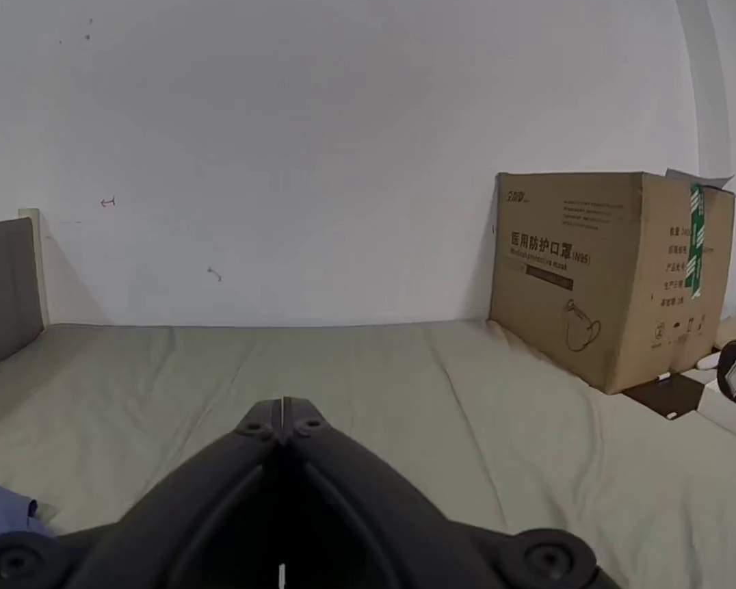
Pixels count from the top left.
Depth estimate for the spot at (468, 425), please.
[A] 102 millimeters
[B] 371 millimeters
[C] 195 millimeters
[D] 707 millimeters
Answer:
D
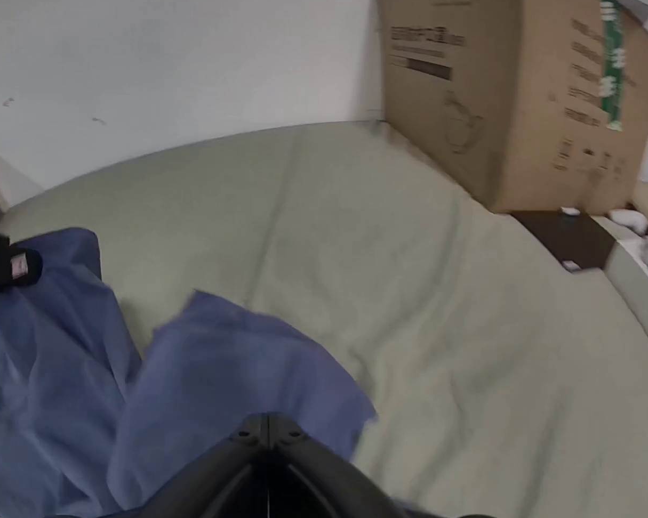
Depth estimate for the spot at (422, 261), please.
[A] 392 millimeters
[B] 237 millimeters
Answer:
A
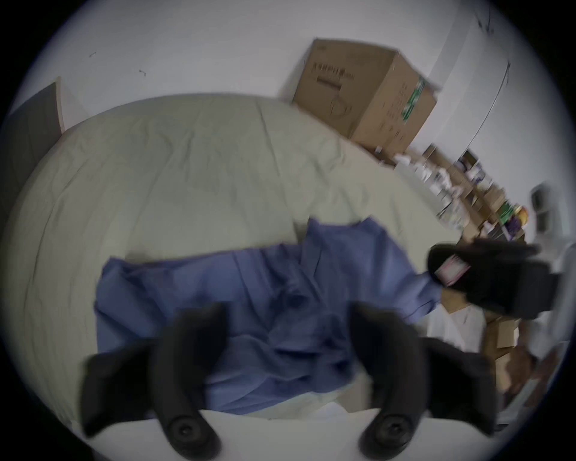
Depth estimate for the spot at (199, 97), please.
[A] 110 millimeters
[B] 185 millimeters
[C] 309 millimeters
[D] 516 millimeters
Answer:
D
